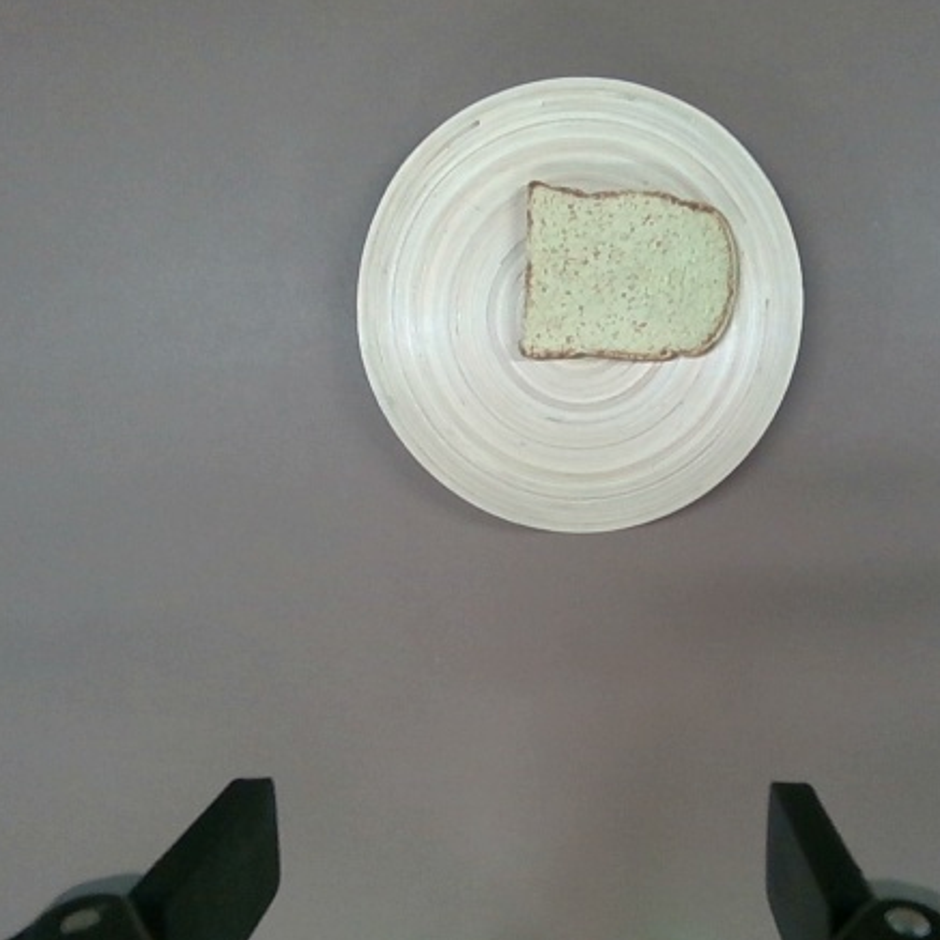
Q: Do you know how wide the plate at (556,444) is? Give it in cm.
A: 29.8 cm wide.
Q: Would you mind estimating how wide the bread at (633,272) is? Give it in cm.
A: Close to 14.1 cm.
